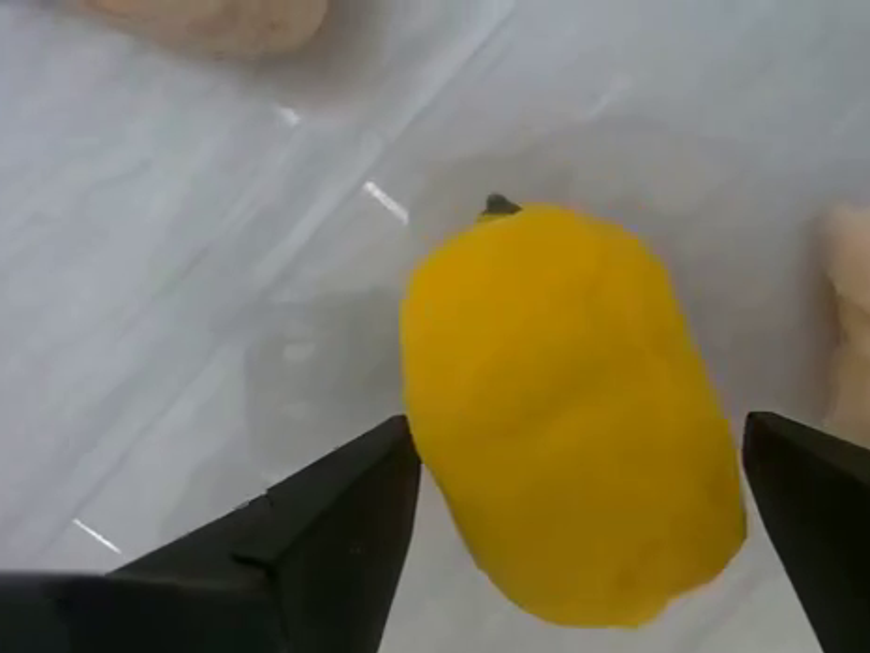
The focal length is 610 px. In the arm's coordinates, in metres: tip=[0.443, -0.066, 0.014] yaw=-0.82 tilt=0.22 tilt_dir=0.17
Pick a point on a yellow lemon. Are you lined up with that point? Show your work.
Yellow lemon: at (569, 429)
Where the gripper would land: (579, 448)
Offset right in the picture: about -0.005 m
Offset up in the picture: about 0.010 m
Picture right, in the arm's axes = (cos(yaw), sin(yaw)) = (cos(-0.82), sin(-0.82)) = (0.682, -0.731)
Picture up, in the arm's axes = (-sin(yaw), cos(yaw)) = (0.731, 0.682)
Move = offset right * picture right + offset up * picture up = -0.005 * (0.682, -0.731) + 0.010 * (0.731, 0.682) = (0.004, 0.010) m
Target = tip + move = (0.443, -0.066) + (0.004, 0.010) = (0.447, -0.056) m
Length of the move = sqrt(0.004^2 + 0.010^2) = 0.011 m
Lined up (within 0.02 m)? 0.011 < 0.02, so yes
